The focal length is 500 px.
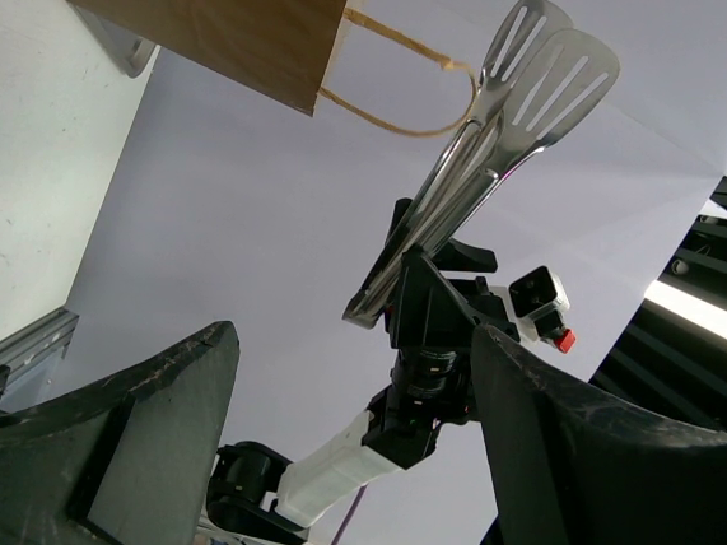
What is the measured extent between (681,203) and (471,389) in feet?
2.261

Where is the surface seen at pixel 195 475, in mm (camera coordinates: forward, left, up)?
(113, 38, -46)

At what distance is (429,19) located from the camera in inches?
31.62

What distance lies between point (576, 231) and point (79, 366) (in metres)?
0.937

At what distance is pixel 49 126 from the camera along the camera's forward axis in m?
0.551

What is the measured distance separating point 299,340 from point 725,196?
2297mm

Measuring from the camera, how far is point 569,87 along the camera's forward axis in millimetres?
274

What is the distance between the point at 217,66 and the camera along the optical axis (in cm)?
30.4

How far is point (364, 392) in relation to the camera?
0.942 meters

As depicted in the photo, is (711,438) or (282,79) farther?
(282,79)

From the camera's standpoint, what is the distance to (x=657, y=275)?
0.928 m

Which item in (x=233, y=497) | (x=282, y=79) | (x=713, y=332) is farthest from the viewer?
(x=713, y=332)

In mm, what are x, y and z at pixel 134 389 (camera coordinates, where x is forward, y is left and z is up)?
(91, 42, -21)

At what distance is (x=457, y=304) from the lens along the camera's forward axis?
0.365m

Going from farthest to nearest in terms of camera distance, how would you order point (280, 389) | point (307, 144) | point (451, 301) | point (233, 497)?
1. point (280, 389)
2. point (307, 144)
3. point (233, 497)
4. point (451, 301)

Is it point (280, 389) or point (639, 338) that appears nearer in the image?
point (280, 389)

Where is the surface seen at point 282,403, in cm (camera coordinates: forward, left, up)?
(94.3, 15.3, -24.6)

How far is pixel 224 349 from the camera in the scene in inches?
5.31

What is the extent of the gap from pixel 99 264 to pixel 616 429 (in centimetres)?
93.0

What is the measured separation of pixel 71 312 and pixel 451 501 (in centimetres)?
79.3

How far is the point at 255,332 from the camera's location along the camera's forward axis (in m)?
0.908

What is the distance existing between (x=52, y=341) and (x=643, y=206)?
1.045 meters

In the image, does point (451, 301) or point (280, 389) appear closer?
point (451, 301)
